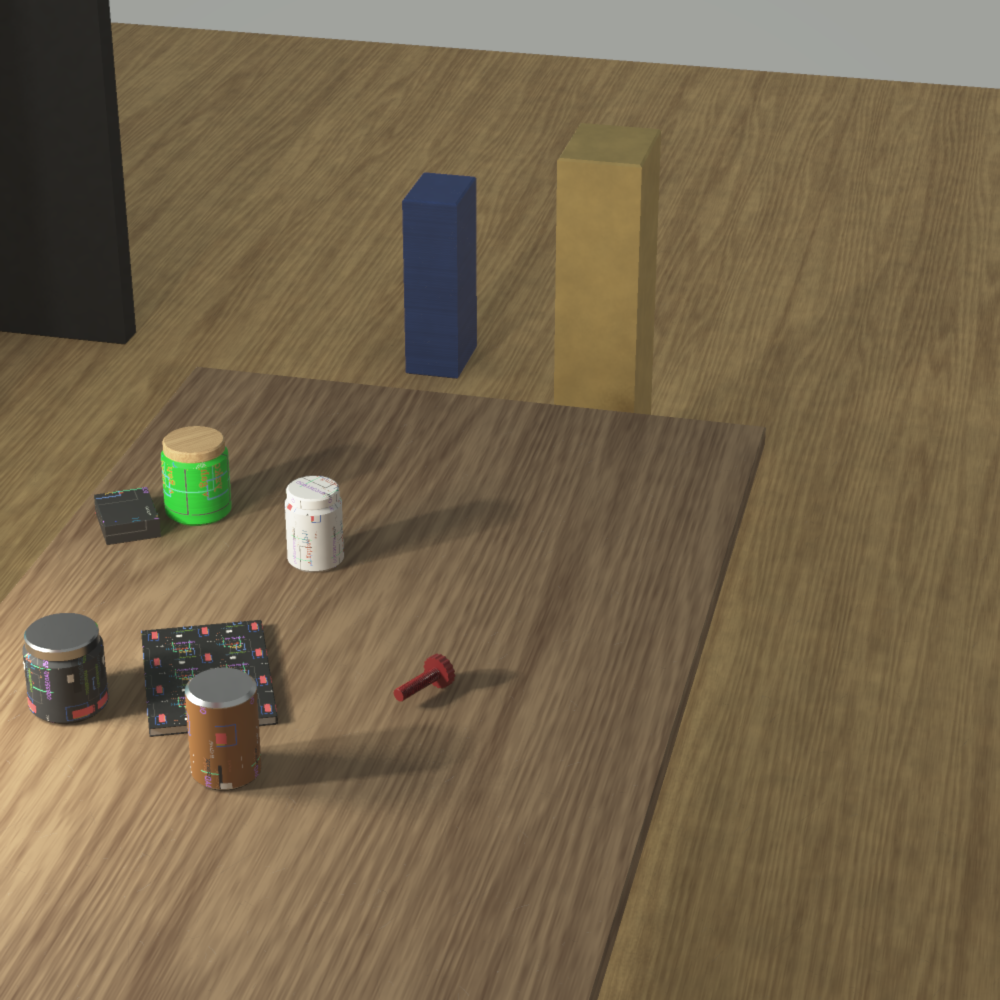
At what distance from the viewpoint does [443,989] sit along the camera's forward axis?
7.009 feet

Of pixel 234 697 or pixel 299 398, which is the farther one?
pixel 299 398

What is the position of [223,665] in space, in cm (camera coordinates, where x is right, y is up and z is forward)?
(-31.2, -18.7, 260.2)

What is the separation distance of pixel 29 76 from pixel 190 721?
284.4 centimetres

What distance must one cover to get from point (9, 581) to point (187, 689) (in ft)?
6.43

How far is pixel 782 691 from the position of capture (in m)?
3.93

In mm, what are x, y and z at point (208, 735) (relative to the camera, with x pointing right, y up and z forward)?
(-300, -243, 2374)

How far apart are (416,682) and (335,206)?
11.515 ft

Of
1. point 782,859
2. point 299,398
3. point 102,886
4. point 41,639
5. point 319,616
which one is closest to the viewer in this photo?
point 102,886

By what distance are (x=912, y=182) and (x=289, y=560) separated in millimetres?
3632

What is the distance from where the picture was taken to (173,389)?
4.96m

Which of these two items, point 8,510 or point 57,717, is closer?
point 57,717

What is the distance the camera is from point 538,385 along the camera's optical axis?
4984 mm

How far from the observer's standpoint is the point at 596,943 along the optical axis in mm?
2194

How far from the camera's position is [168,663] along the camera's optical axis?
102.57 inches

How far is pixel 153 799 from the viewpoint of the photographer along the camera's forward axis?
2.40m

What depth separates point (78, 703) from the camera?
2.50 m
